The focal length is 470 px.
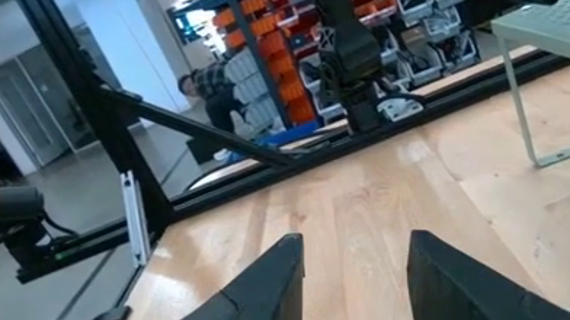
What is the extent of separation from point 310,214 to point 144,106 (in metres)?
0.304

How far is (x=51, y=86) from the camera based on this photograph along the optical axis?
4.826 metres

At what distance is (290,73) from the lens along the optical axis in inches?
101.64

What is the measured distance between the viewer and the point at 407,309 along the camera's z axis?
1.162ft

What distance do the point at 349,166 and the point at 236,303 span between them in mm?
596

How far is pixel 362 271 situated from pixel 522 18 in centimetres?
25.5

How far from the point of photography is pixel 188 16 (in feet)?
15.790

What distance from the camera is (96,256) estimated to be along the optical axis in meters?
0.773

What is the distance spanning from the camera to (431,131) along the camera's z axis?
648 mm

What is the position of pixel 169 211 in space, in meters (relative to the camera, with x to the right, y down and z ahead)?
(-0.183, 0.083, 0.754)

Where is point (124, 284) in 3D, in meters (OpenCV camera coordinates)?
(-0.217, 0.169, 0.643)

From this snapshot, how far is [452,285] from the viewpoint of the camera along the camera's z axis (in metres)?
0.077

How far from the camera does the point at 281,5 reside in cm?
238.5

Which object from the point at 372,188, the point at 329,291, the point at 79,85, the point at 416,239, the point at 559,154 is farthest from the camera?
the point at 79,85

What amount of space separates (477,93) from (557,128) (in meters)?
0.177

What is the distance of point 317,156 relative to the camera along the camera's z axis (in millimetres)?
708

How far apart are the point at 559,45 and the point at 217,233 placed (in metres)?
0.471

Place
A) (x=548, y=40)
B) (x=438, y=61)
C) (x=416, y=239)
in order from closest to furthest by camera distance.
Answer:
(x=416, y=239)
(x=548, y=40)
(x=438, y=61)

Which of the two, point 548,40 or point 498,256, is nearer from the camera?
point 548,40

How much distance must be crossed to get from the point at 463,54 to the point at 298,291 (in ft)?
7.350

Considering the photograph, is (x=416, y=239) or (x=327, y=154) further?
(x=327, y=154)

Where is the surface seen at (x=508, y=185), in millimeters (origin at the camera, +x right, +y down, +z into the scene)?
(217, 25, 446)

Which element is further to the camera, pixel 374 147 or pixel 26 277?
pixel 26 277
